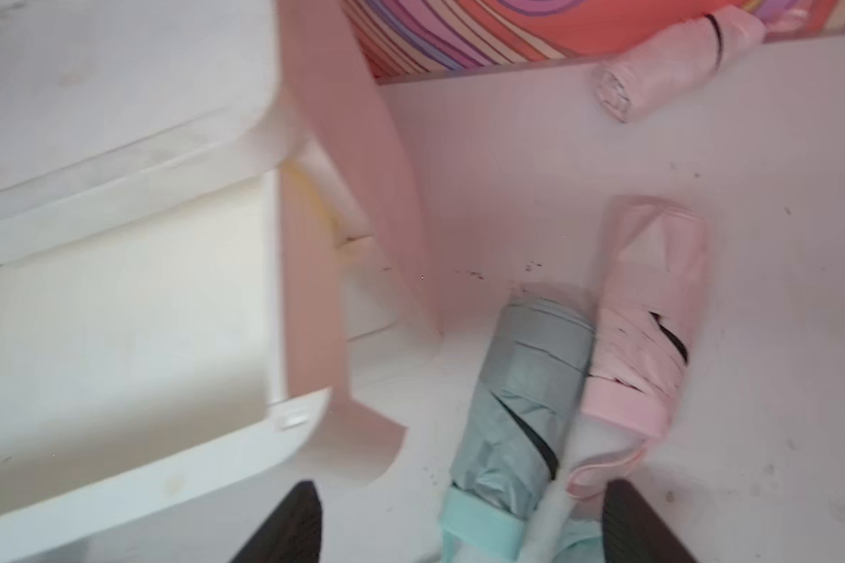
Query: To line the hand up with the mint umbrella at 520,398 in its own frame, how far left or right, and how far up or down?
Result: Right: 1.4 inches and down: 5.8 inches
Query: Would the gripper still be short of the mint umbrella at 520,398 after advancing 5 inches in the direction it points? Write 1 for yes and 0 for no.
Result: 1
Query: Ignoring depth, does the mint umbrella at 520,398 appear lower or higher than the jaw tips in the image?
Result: Higher
